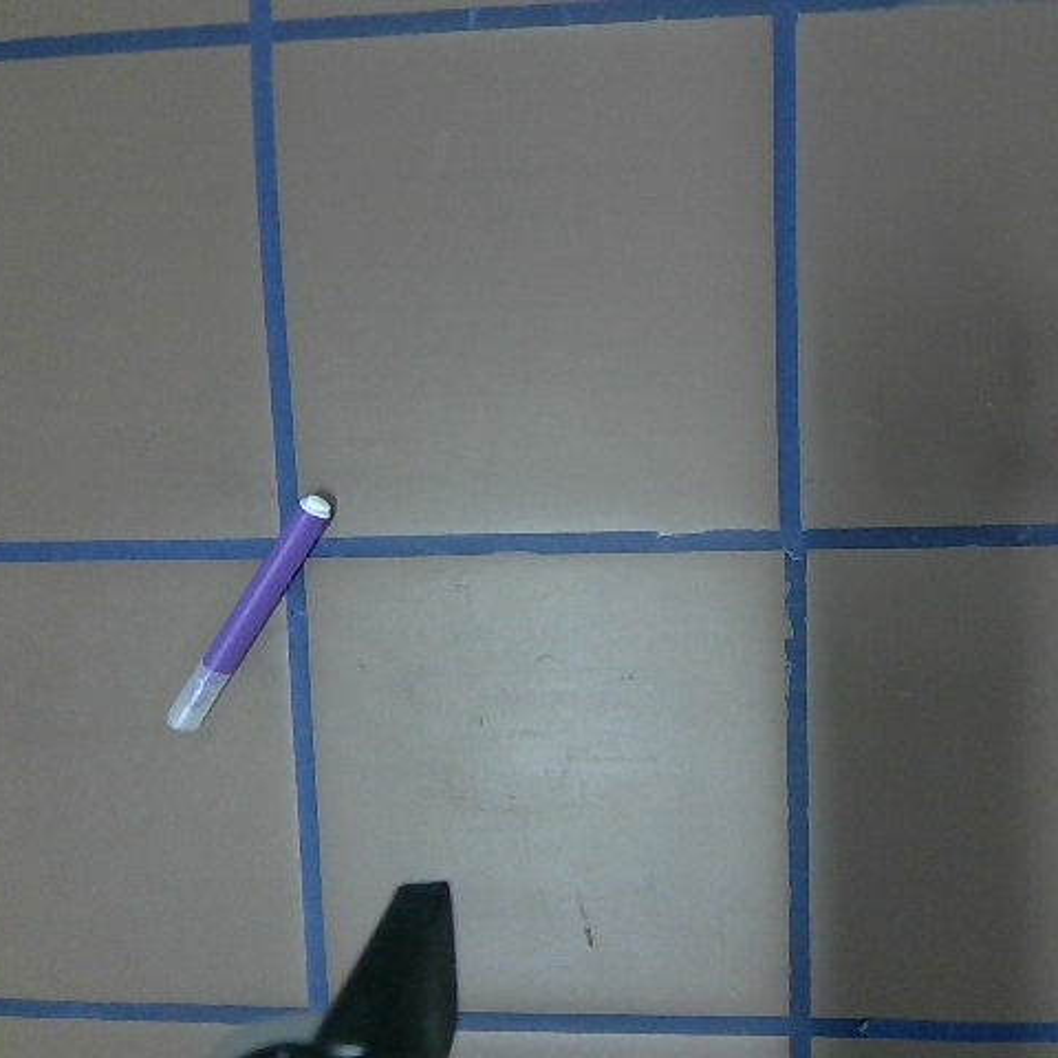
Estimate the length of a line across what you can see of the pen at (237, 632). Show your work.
Physical span ≈ 13.7 cm
Edge pixels: (176, 730), (323, 497)
Span in pixels = √((323 - 176)² + (730 - 497)²) = 275 px
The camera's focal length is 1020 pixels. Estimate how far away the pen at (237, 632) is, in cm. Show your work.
Distance = focal length × physical span / span in pixels = 1020 × 13.7 / 275 = 50.8 cm
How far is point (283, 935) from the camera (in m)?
0.512
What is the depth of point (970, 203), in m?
0.454
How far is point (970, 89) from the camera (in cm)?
44.9
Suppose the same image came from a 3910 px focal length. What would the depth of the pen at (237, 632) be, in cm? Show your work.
Distance = focal length × physical span / span in pixels = 3910 × 13.7 / 275 = 194.8 cm
